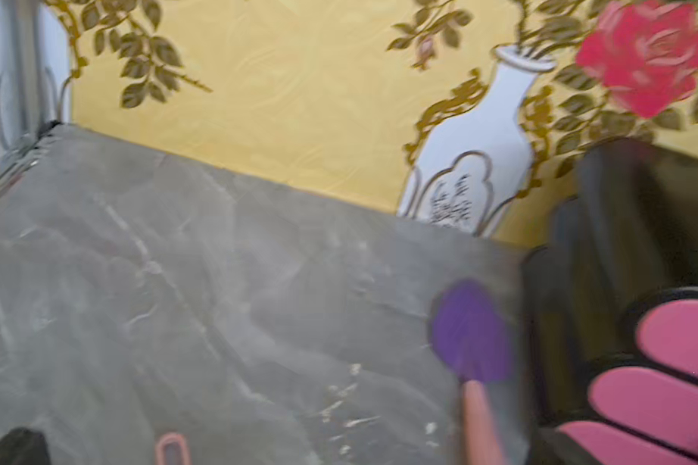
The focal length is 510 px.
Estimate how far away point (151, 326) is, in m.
0.422
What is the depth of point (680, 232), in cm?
33.0
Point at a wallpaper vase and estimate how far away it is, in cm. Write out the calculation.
Pixel: (464, 196)
Endpoints: (439, 124), (532, 161)
Size in pixels = sqrt((532 - 439)^2 + (161 - 124)^2) = 100 px
Real size: about 11.6 cm
Distance = focal length * real size / size in pixels = 510 * 11.6 / 100 = 59.2 cm
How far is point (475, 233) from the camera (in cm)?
63.9
